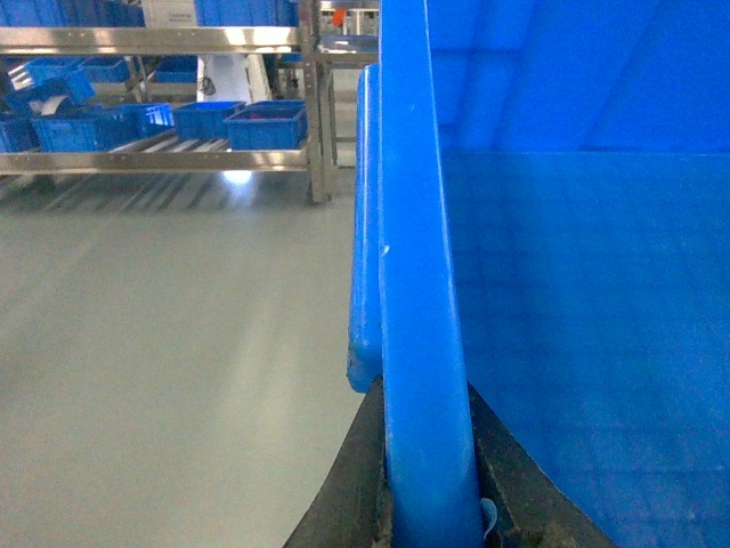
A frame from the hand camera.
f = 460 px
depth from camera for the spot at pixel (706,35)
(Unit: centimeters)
About 23.5 centimeters
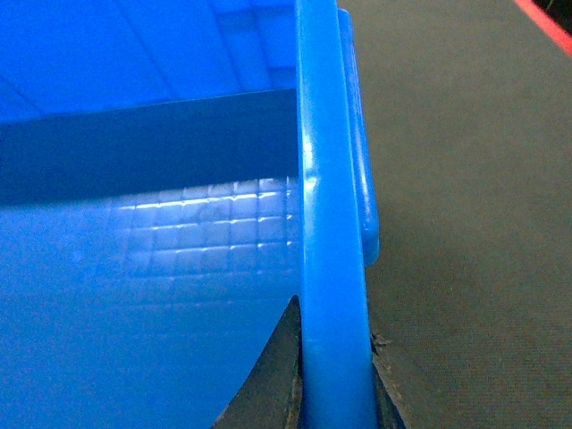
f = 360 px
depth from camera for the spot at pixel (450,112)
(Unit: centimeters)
About 53.2 centimeters
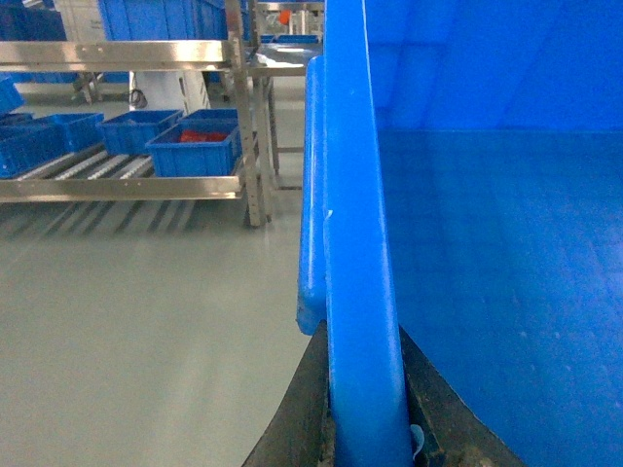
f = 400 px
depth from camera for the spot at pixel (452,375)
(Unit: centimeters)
About 23.6 centimeters
